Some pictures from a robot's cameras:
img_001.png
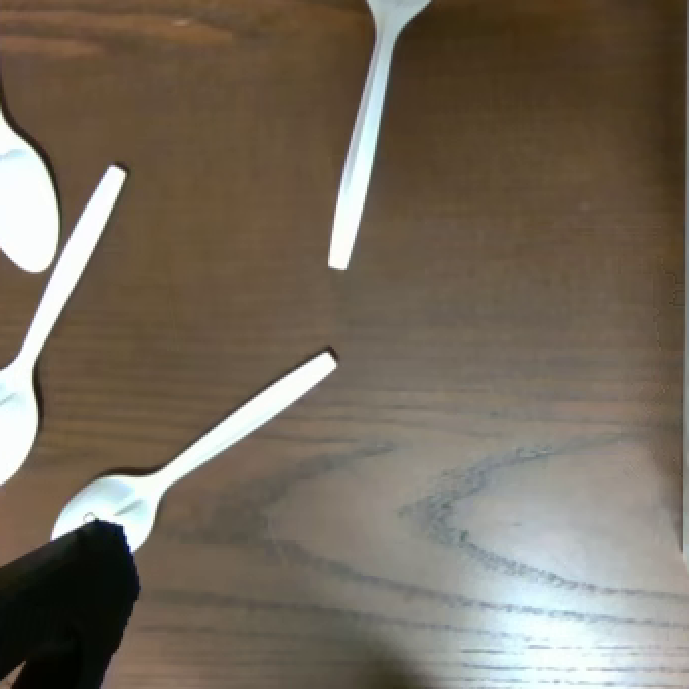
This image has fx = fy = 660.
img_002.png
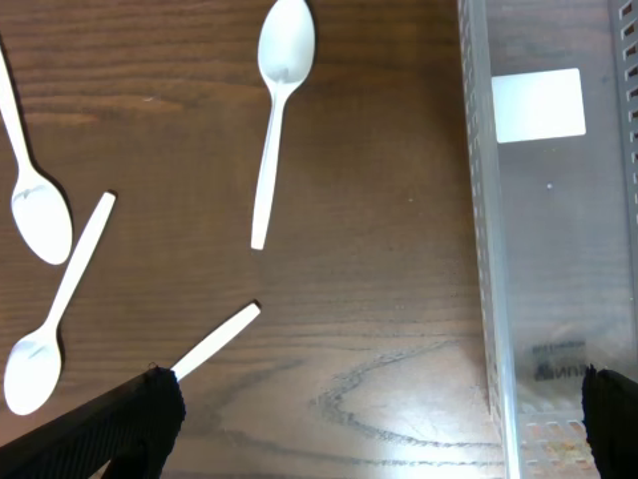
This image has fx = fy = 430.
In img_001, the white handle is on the left.
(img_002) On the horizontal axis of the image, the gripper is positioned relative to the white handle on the right.
